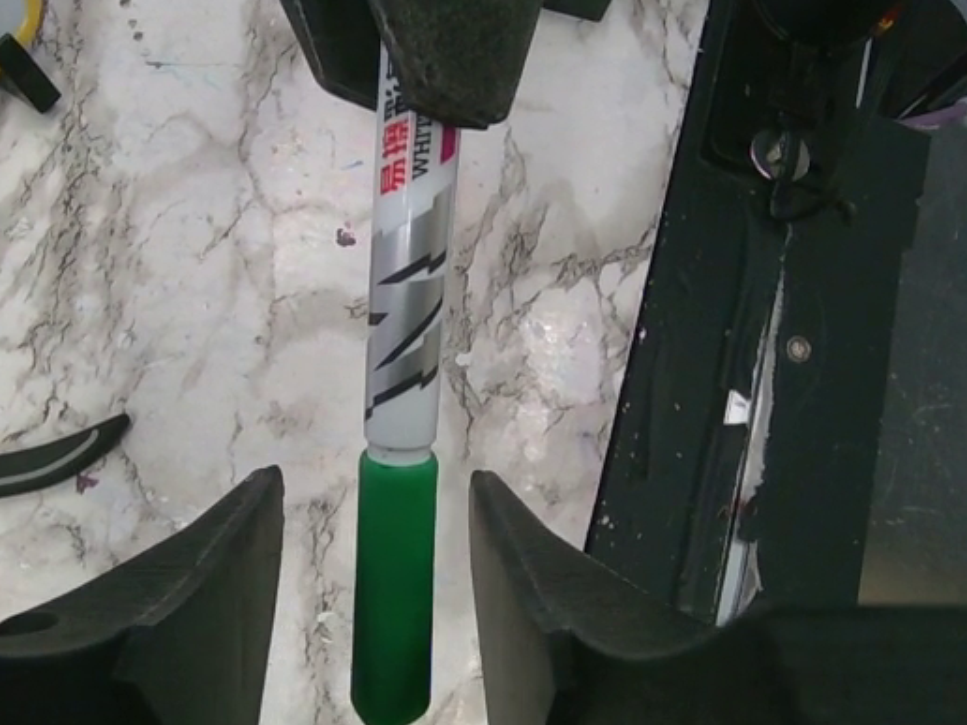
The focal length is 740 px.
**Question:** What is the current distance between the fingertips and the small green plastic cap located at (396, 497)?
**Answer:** 5 centimeters

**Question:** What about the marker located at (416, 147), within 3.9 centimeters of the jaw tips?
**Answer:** no

